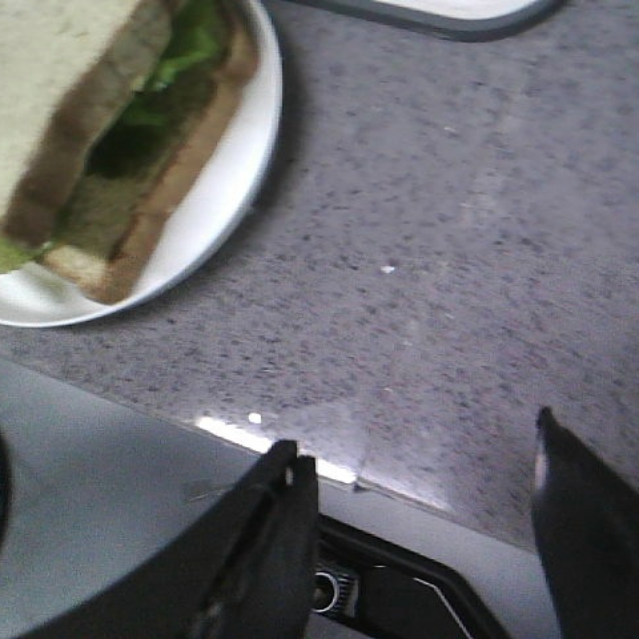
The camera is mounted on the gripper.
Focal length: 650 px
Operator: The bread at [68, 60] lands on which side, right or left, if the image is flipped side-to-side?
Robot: right
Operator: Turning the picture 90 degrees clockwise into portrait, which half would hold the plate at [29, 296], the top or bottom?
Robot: top
